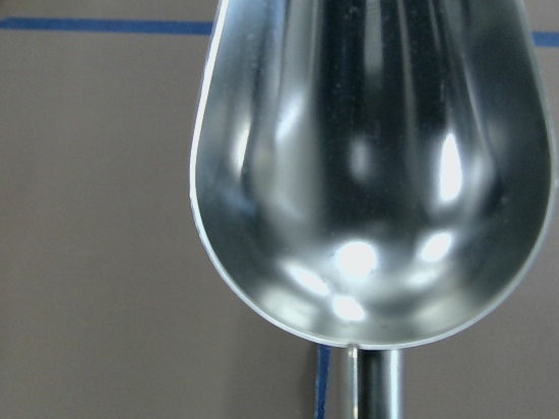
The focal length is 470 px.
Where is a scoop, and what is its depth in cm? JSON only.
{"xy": [373, 162], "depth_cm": 12.2}
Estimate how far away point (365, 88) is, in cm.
12.6
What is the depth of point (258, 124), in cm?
11.7
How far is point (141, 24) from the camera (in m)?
0.330
